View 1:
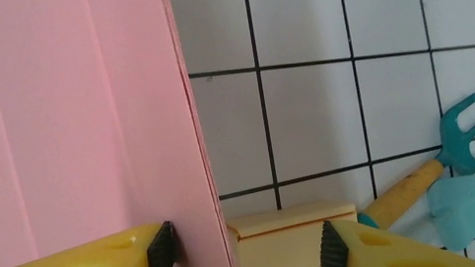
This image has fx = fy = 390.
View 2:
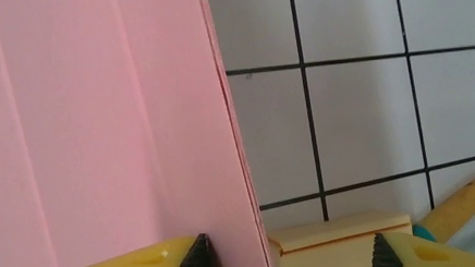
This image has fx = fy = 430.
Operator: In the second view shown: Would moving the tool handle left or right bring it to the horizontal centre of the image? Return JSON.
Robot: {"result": "left"}
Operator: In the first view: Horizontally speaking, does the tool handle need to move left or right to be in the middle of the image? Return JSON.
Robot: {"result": "left"}
